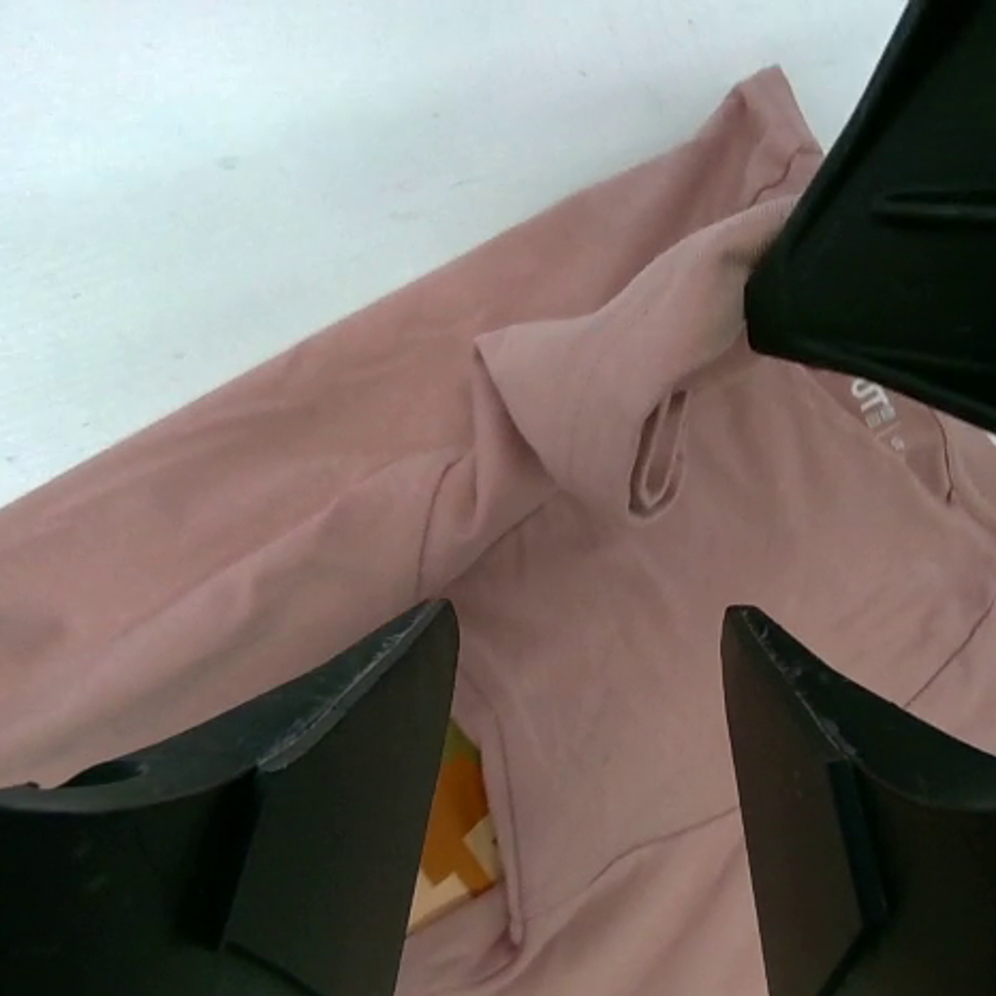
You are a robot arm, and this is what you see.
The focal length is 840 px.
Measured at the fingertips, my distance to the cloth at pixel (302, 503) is 119 mm.
